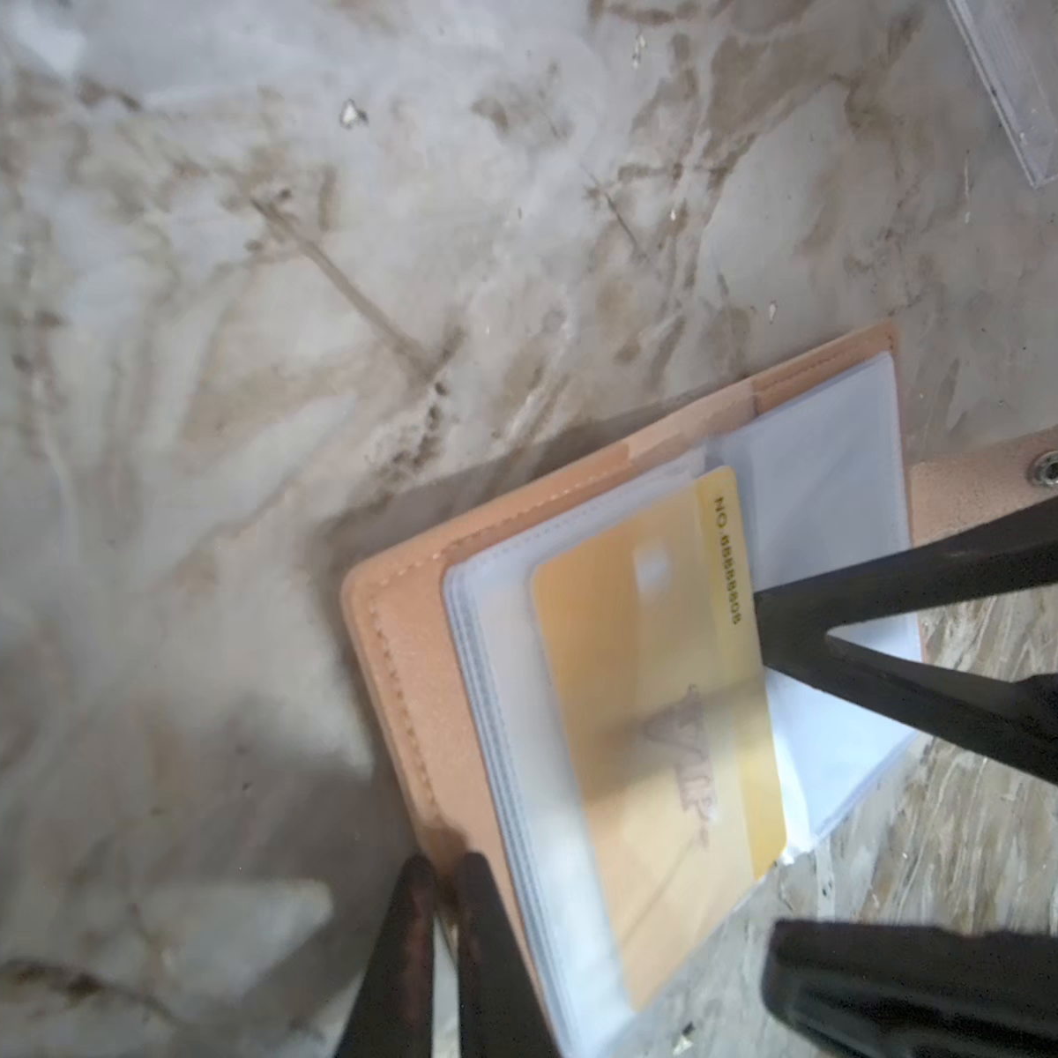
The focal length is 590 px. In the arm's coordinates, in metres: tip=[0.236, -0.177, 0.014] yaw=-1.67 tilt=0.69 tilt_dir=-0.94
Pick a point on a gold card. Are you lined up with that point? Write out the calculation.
Gold card: pixel (644, 600)
Where the gripper would land if it went straight down: (433, 876)
Gap right in the image ≈ 0.042 m
Gap up in the image ≈ 0.040 m
Image right, in the arm's axes = (cos(yaw), sin(yaw)) = (cos(-1.67), sin(-1.67)) = (-0.099, -0.995)
Image up, in the arm's axes = (-sin(yaw), cos(yaw)) = (0.995, -0.099)
Move = gap right × image right + gap up × image up = 0.042 × (-0.099, -0.995) + 0.040 × (0.995, -0.099) = (0.036, -0.046) m
Goal = tip + move = (0.236, -0.177) + (0.036, -0.046) = (0.272, -0.223) m
Length of the move = √(0.036² + (-0.046)²) = 0.058 m
Lined up (within 0.02 m)? 0.058 ≥ 0.02, so no
